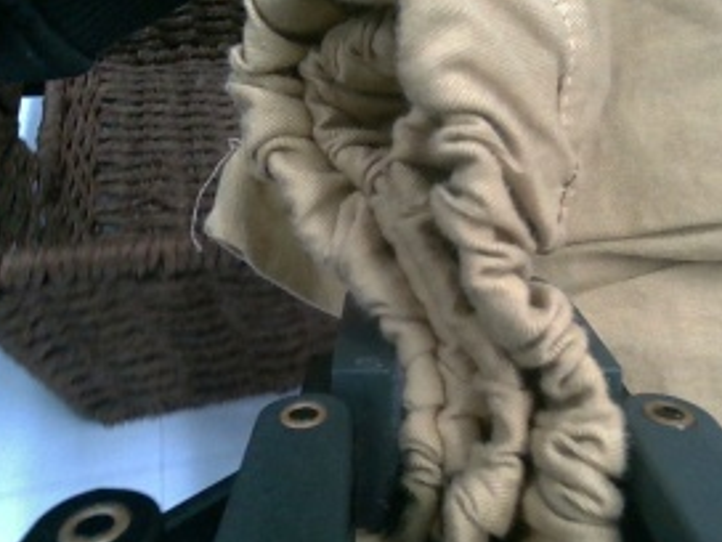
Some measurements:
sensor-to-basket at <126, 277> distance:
17.3 centimetres
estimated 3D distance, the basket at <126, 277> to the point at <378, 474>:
12.3 centimetres
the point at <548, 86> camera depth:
7.7 centimetres
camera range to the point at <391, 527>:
7.8 centimetres
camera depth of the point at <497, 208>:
6.9 centimetres
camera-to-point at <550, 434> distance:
6.8 centimetres
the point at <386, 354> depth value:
7.9 centimetres
